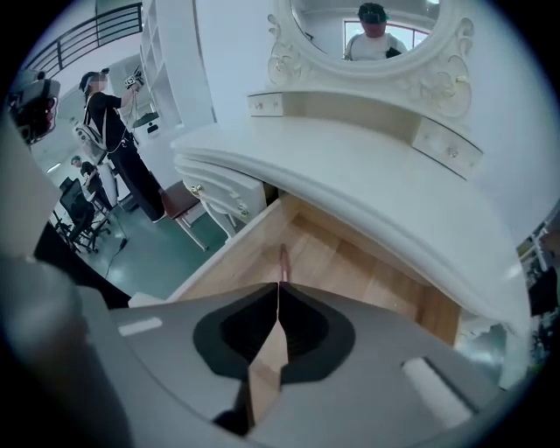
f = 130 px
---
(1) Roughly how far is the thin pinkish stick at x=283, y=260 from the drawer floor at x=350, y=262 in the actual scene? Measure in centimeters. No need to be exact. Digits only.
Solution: 12
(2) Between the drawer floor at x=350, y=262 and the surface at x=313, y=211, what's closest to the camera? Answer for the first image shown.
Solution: drawer floor at x=350, y=262
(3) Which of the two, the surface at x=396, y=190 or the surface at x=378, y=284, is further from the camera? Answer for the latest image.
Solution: surface at x=378, y=284
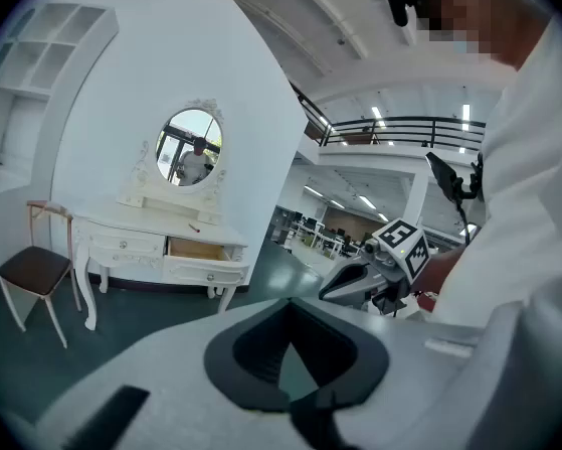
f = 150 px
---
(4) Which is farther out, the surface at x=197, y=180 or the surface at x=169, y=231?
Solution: surface at x=197, y=180
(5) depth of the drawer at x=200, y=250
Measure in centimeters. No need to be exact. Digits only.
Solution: 93
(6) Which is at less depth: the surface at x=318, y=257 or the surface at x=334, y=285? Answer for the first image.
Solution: surface at x=334, y=285
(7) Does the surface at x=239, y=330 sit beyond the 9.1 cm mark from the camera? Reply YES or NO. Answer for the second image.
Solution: NO
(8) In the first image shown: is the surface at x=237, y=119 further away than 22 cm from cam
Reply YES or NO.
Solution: YES
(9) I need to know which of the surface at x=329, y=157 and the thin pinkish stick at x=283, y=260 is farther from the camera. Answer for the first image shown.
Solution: thin pinkish stick at x=283, y=260
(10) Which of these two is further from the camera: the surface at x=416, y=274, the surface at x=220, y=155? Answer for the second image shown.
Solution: surface at x=220, y=155
